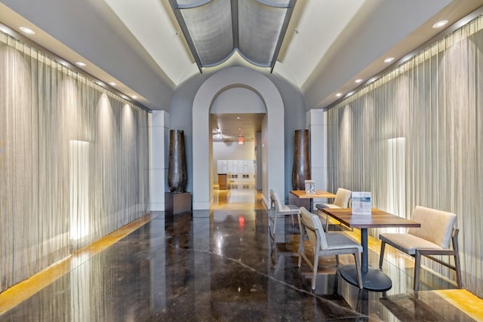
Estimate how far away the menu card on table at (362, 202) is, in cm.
326.0
